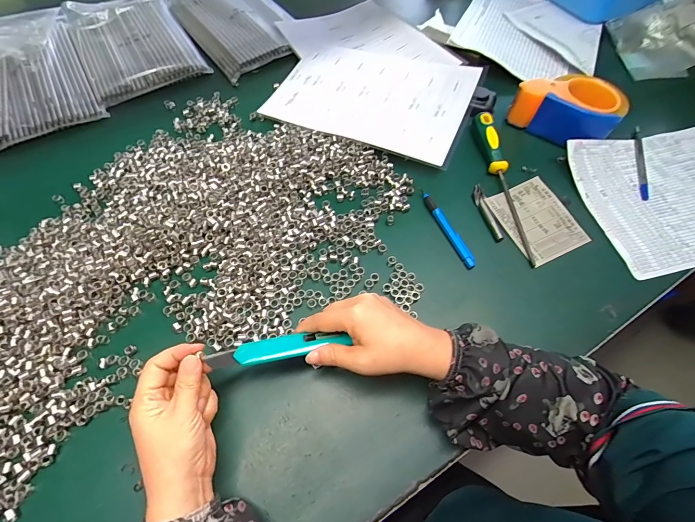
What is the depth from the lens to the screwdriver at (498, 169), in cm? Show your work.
Edges: (480, 112), (532, 266)
Physical size parallel to the image plane ≈ 21.3 cm
Size in pixels = √((532 − 480)² + (266 − 112)²) = 163 px
Focal length ≈ 350 px
Distance = focal length × physical size ÷ size in pixels = 350 × 21.3 ÷ 163 = 45.7 cm
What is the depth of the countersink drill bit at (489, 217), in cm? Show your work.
Edges: (474, 186), (500, 242)
Physical size parallel to the image plane ≈ 7.9 cm
Size in pixels = √((500 − 474)² + (242 − 186)²) = 62 px
Distance = focal length × physical size ÷ size in pixels = 350 × 7.9 ÷ 62 = 44.6 cm
